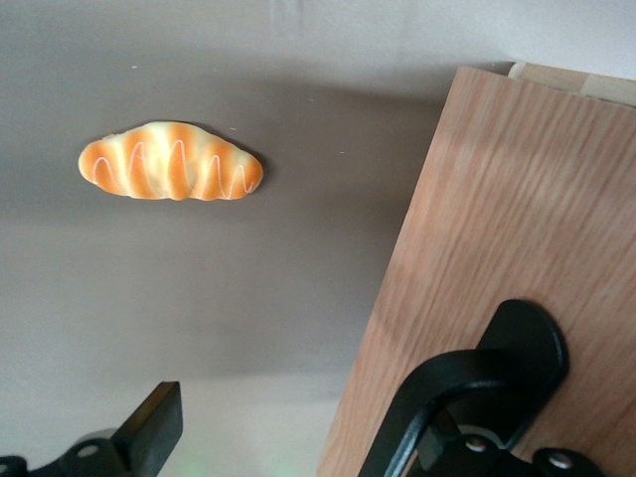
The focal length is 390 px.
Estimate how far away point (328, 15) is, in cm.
29.3
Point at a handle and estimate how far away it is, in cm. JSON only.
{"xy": [468, 388], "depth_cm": 11.8}
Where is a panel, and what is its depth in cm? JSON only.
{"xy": [516, 199], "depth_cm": 13.2}
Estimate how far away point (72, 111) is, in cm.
29.1
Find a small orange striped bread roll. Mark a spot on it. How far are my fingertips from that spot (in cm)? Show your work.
Where the fingertips would meet: at (292, 367), depth ≈ 16.3 cm
Small orange striped bread roll: at (171, 161), depth ≈ 28.7 cm
Ahead = object depth - fingertip depth = 28.7 - 16.3 = 12.4 cm
Right of the fingertips ≈ -10.0 cm
Down from the fingertips ≈ -11.4 cm
Distance = √(ahead² + right² + down²) = √(12.4² + (-10.0)² + (-11.4)²) = 19.6 cm
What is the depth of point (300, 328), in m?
0.449
